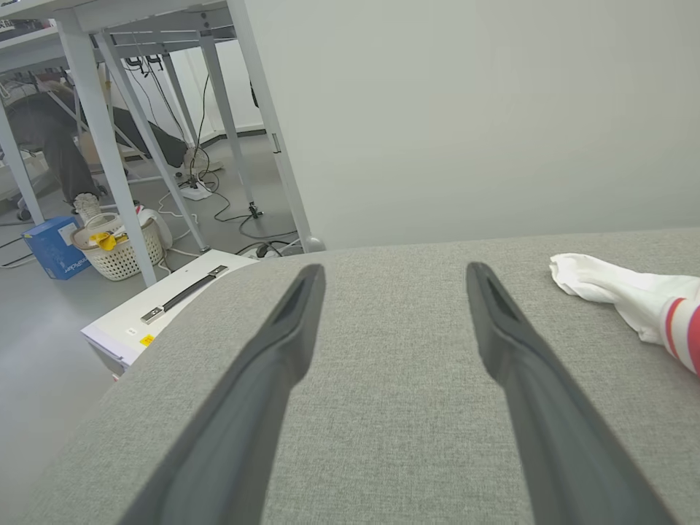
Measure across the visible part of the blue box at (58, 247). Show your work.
True size ≈ 19.4 cm
Opposite edges: (45, 221), (72, 275)
Size in the image = √((72 − 45)² + (275 − 221)²) = 60 px
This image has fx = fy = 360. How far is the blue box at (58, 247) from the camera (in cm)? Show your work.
Depth = focal length × true size / size in the image = 360 × 19.4 / 60 = 116.4 cm
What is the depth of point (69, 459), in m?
0.23
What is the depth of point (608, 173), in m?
0.51
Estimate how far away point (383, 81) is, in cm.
50.6
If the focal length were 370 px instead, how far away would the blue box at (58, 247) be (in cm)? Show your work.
Depth = focal length × true size / size in the image = 370 × 19.4 / 60 = 119.6 cm
